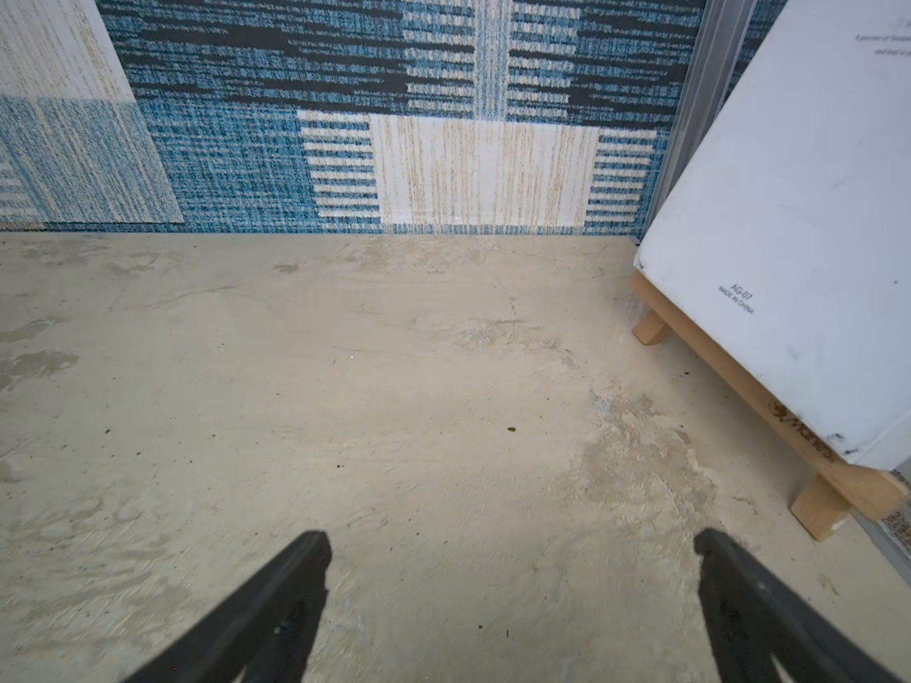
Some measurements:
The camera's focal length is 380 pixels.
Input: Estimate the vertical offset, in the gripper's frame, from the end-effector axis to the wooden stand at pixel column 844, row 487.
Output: 5.3 cm down
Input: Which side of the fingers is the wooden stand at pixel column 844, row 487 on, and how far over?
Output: 15.6 cm right
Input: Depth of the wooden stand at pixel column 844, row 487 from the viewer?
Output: about 18.2 cm
